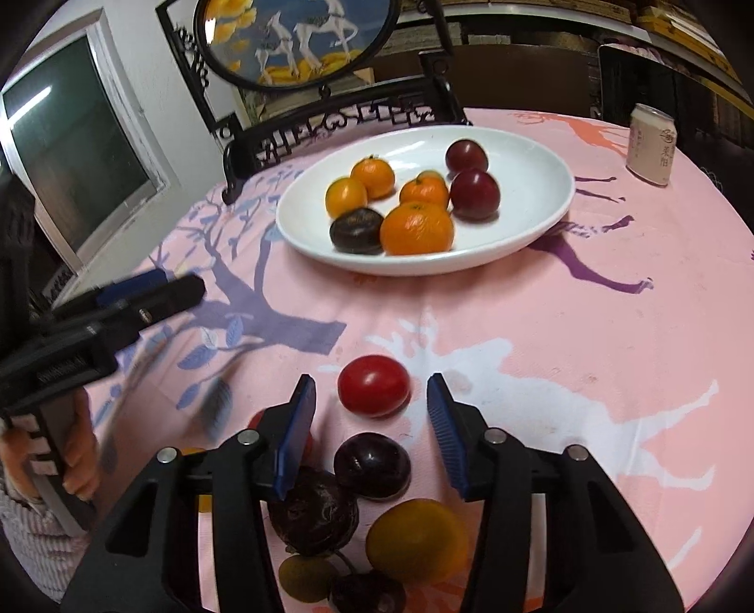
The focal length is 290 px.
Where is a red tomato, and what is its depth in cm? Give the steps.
Position in the image: (374, 386)
Edge pixels: (337, 386), (411, 386)
Apparent size = 411 - 337 = 74 px
Actual size ≈ 3.3 cm
Depth = focal length × actual size / apparent size = 290 × 3.3 / 74 = 12.9 cm
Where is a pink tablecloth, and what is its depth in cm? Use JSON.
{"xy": [588, 340], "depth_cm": 12.5}
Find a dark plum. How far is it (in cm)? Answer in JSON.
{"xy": [372, 466], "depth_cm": 9.7}
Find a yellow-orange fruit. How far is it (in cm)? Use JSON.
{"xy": [417, 539], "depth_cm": 7.1}
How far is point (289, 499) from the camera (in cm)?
9.7
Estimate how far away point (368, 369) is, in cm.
12.5
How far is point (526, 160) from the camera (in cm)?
22.4
